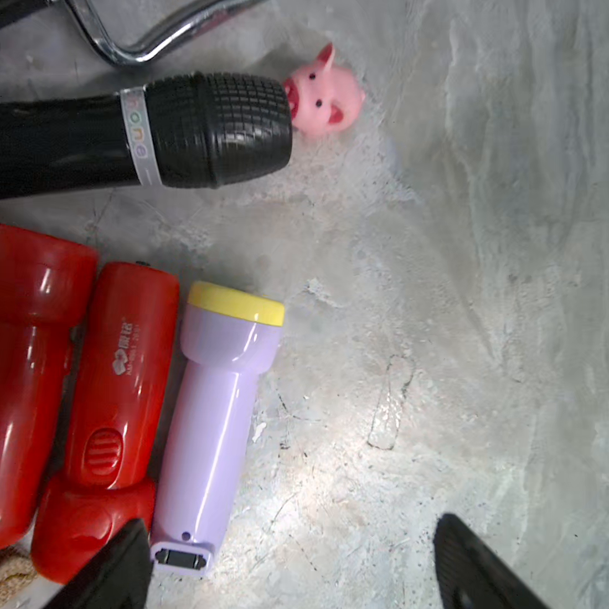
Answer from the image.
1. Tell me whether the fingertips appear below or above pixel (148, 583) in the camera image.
The fingertips appear above pixel (148, 583) in the camera image.
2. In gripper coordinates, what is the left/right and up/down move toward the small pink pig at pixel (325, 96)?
Go 1.6 centimeters right and 9.6 centimeters up.
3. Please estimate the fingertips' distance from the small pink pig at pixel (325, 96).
Estimated at 17.0 centimeters.
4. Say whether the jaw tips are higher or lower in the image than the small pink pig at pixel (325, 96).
In the image, the jaw tips appear lower than the small pink pig at pixel (325, 96).
